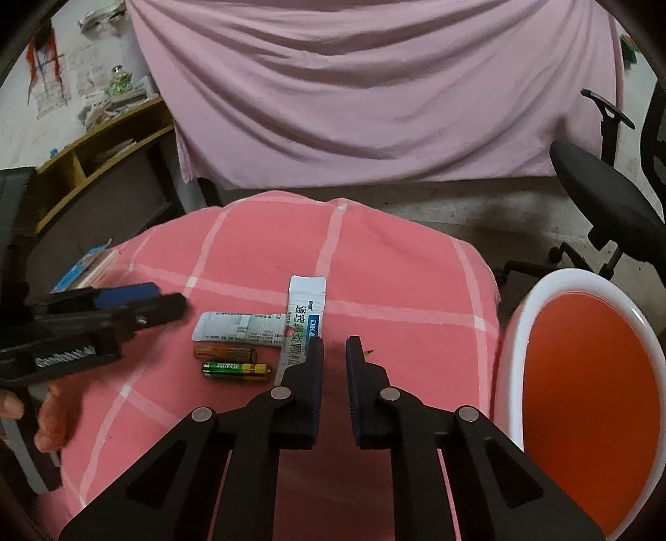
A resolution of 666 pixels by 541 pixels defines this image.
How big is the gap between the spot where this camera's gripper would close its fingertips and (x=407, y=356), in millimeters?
41

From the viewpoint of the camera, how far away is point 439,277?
16.4 centimetres

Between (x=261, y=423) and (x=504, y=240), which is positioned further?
(x=504, y=240)

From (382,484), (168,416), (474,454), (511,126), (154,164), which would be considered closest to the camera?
(474,454)

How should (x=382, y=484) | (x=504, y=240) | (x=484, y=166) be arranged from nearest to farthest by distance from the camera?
(x=382, y=484) → (x=484, y=166) → (x=504, y=240)

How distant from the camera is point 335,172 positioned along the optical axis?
2.726 ft

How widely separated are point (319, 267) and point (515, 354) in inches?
5.53

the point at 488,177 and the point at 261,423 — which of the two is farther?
the point at 488,177

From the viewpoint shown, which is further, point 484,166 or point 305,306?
point 484,166

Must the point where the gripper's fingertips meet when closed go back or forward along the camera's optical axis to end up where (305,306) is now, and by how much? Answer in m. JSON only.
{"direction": "forward", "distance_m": 0.028}

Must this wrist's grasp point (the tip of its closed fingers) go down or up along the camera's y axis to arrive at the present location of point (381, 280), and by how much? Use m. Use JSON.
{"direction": "up", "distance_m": 0.035}

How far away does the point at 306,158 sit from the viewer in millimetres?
822

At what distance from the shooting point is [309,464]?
92mm

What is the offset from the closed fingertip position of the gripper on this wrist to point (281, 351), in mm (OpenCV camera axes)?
(-28, 5, 9)

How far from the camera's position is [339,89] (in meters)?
0.653

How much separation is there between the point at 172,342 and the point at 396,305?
150mm

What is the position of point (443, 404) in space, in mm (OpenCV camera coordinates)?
(57, 64, 108)

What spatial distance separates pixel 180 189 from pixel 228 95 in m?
0.648

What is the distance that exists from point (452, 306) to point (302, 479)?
0.424 ft

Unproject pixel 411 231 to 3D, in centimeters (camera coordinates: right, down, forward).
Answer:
(6.6, -3.7, 19.7)

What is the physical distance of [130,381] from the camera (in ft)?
0.395

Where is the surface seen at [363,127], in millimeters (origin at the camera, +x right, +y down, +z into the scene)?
(107, -480, 716)

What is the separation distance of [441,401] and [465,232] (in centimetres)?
101.8

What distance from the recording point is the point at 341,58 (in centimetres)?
57.3

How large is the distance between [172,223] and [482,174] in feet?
2.936

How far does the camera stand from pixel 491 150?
0.650 metres

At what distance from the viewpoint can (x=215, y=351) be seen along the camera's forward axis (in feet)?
0.449
